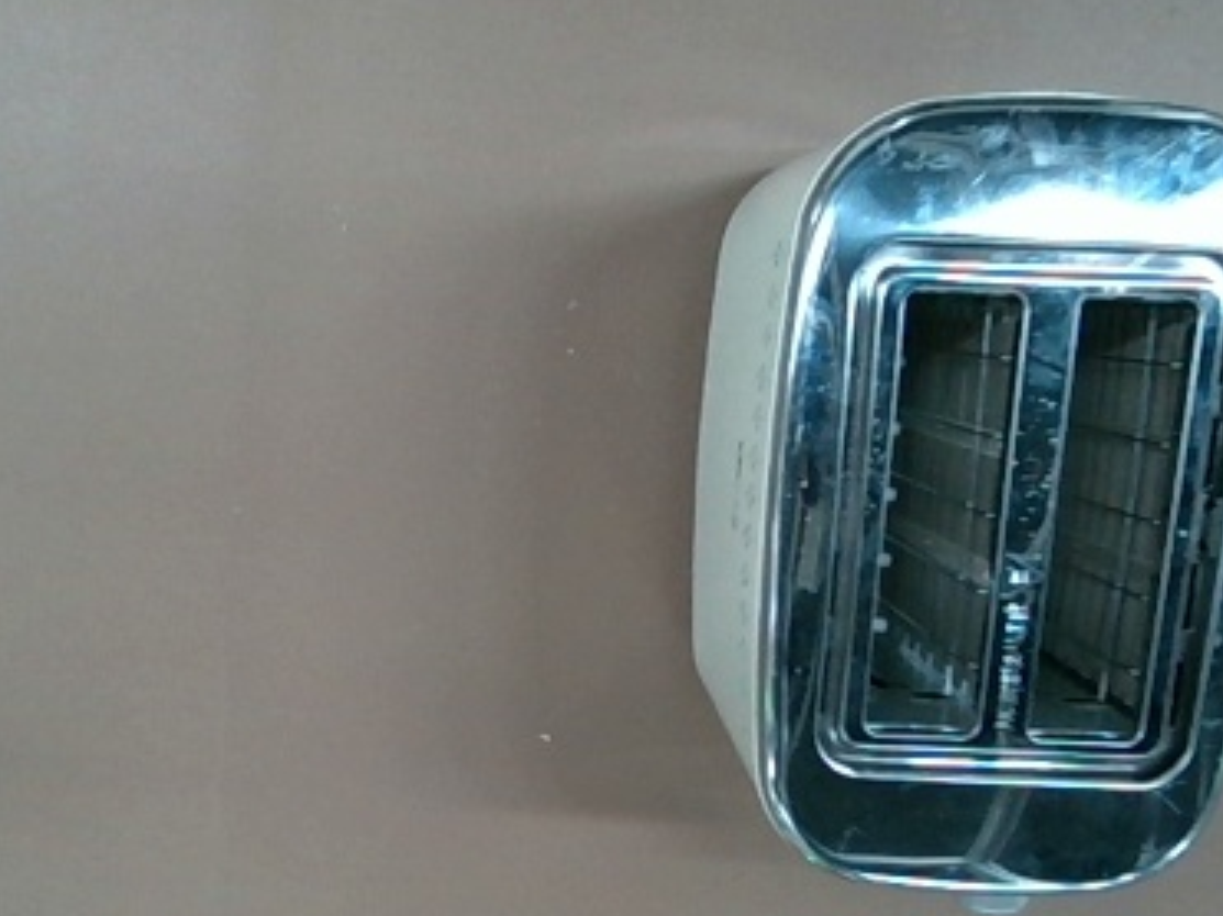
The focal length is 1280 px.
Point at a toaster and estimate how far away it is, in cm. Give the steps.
Position in the image: (1000, 367)
Edge pixels: (947, 887), (1026, 97)
Apparent span = √((1026 - 947)² + (887 - 97)²) = 794 px
True span ≈ 24.4 cm
Distance = focal length × true span / apparent span = 1280 × 24.4 / 794 = 39.3 cm
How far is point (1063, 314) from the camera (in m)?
0.376
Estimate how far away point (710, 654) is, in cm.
51.4
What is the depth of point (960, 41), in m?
0.532
